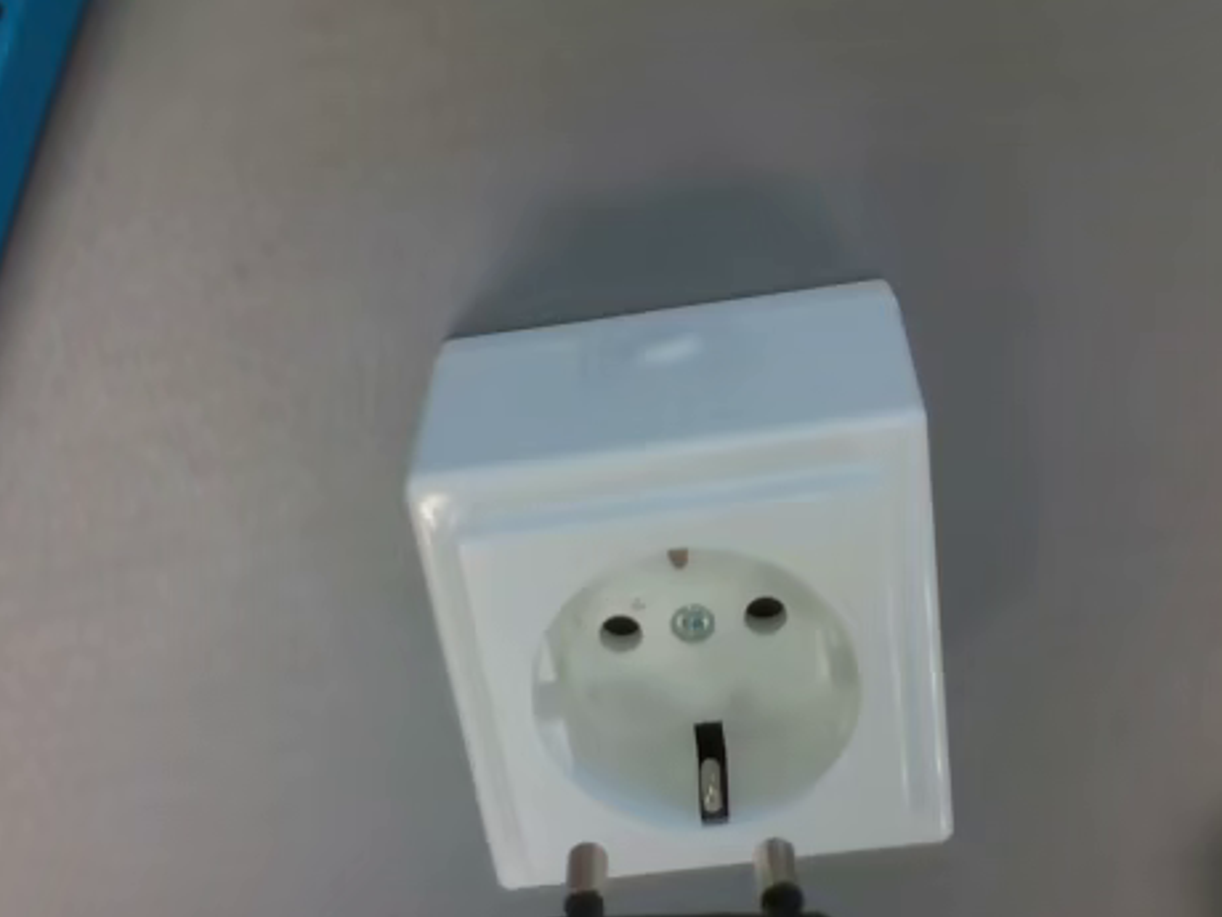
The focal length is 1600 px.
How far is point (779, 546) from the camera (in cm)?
18.6
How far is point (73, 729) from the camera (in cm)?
25.9
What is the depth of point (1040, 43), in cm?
20.7
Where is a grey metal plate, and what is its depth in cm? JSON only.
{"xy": [134, 769], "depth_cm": 26.2}
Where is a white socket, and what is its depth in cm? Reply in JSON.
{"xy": [673, 503], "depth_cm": 18.5}
